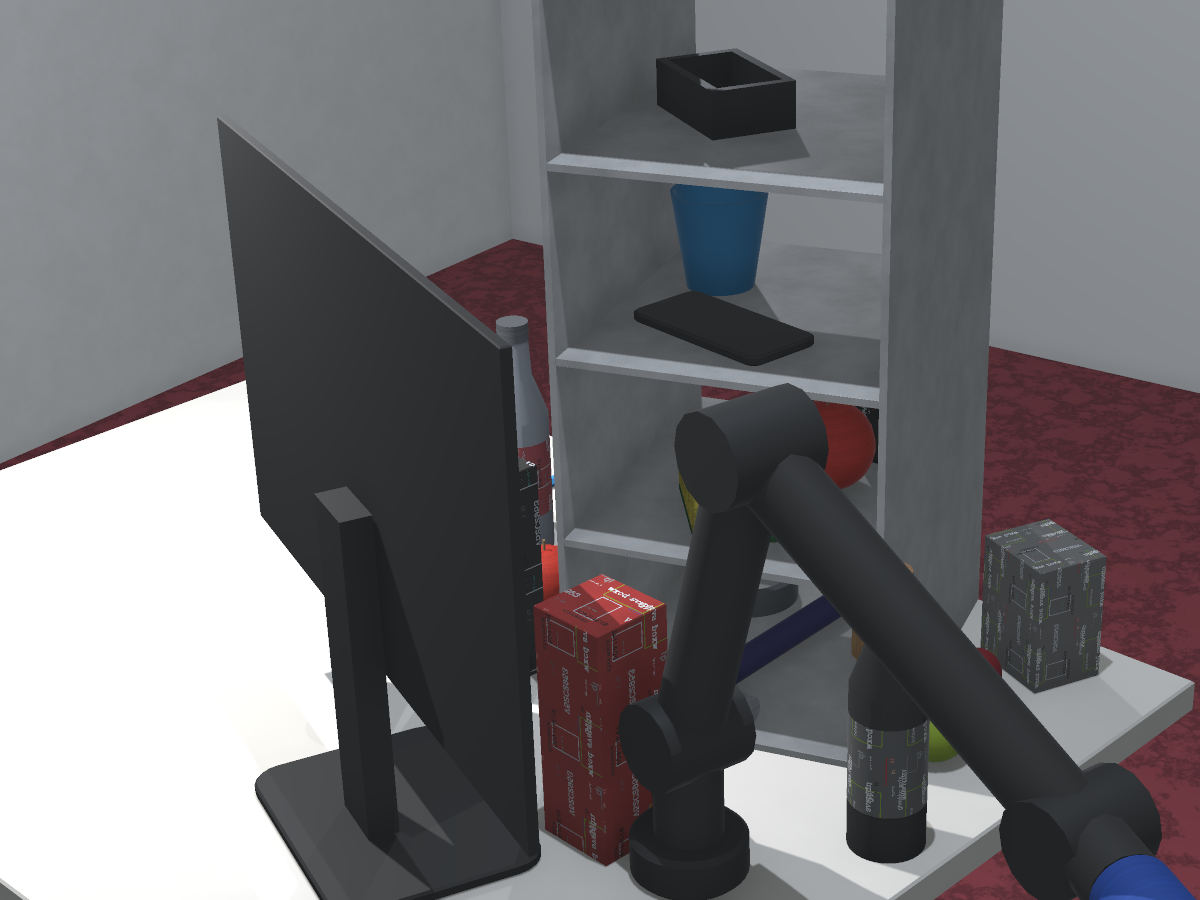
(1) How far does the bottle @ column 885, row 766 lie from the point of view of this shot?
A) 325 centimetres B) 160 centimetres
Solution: B
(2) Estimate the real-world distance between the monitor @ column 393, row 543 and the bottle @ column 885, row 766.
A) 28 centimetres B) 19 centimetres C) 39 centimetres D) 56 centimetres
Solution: C
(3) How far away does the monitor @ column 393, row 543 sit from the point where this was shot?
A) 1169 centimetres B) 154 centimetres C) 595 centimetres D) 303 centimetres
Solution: B
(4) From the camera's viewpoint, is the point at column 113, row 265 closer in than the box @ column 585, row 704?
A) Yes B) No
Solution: B
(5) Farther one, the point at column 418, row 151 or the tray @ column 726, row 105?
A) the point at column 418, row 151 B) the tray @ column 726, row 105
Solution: A
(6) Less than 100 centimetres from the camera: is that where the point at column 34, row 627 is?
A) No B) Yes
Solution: A
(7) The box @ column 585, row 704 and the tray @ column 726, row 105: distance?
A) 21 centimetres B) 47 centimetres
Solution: B
